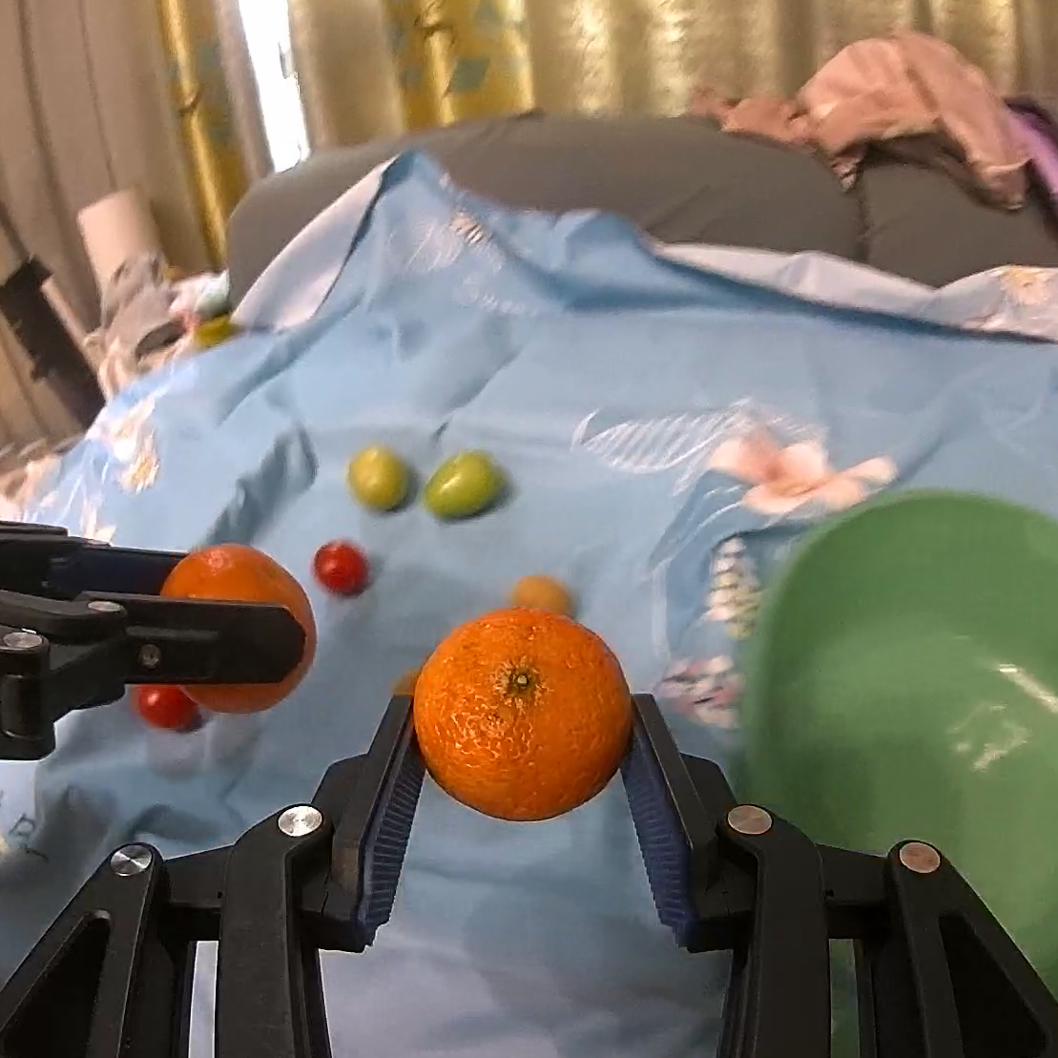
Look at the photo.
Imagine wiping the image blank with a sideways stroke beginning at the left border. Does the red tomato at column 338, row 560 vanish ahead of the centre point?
Yes
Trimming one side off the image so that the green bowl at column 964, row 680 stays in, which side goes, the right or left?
Left
